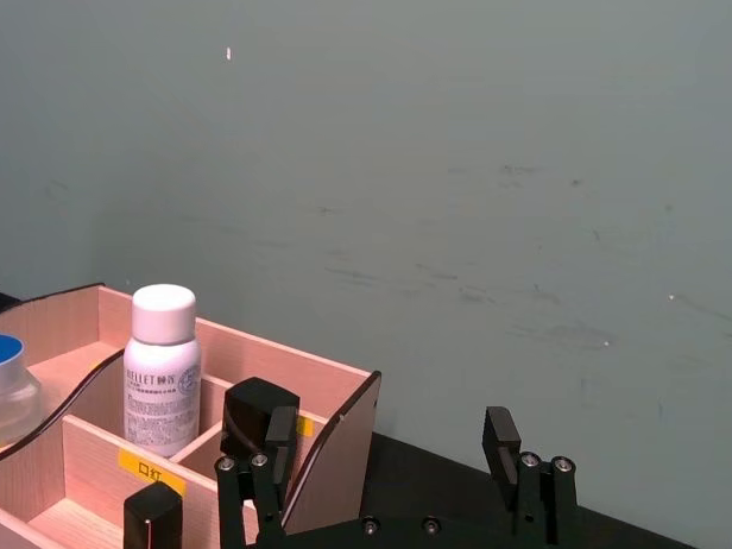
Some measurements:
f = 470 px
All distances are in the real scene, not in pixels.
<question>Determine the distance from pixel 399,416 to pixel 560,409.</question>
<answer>Roughly 16.0 cm</answer>
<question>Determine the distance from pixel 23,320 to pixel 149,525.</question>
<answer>Roughly 24.5 cm</answer>
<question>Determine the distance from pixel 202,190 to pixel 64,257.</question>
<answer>Roughly 26.8 cm</answer>
